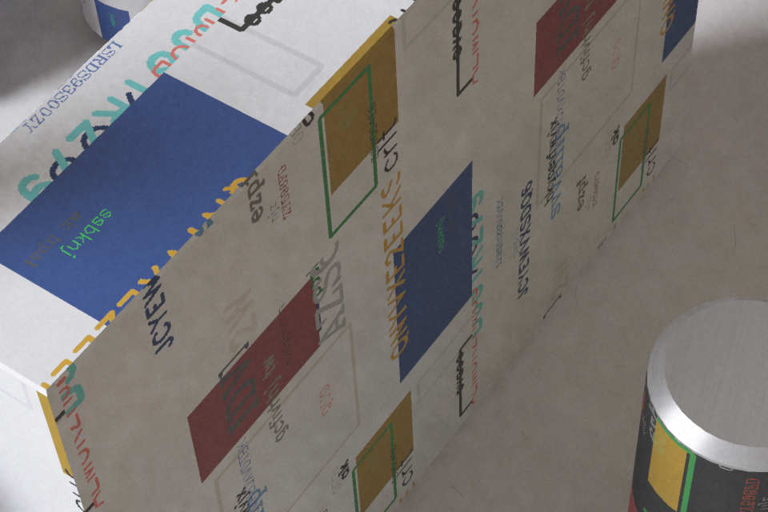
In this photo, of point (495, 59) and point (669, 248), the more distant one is point (669, 248).
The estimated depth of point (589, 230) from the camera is 645 millimetres.
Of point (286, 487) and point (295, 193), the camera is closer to point (295, 193).
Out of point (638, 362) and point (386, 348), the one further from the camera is point (638, 362).
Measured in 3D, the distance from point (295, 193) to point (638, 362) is 231 millimetres.
